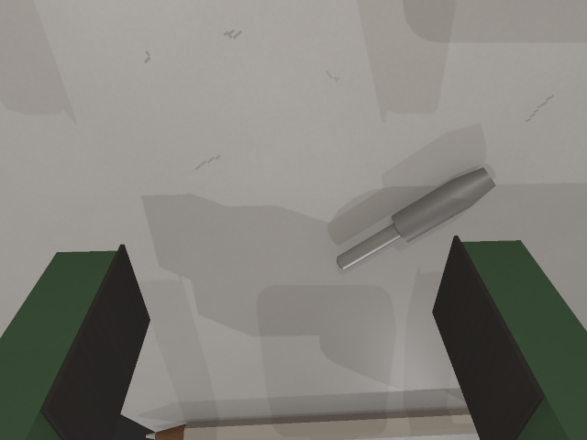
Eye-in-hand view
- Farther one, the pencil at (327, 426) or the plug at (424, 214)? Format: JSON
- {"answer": "pencil"}
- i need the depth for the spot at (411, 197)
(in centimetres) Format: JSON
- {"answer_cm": 10.0}
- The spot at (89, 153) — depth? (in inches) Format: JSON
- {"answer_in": 3.6}
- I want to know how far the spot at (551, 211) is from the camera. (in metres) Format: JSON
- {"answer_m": 0.102}
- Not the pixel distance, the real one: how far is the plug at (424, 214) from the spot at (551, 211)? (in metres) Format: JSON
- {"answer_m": 0.035}
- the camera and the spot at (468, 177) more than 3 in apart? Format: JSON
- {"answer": true}
